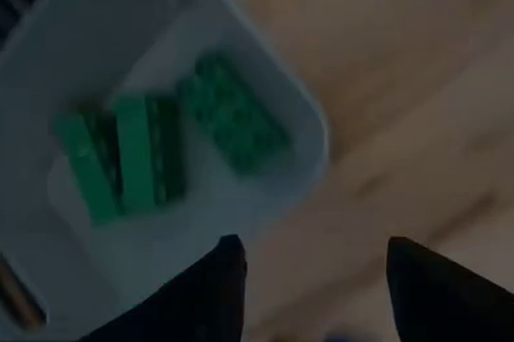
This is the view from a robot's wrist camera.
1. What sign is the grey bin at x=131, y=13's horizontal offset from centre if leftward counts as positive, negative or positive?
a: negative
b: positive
b
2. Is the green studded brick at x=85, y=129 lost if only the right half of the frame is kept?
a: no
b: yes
b
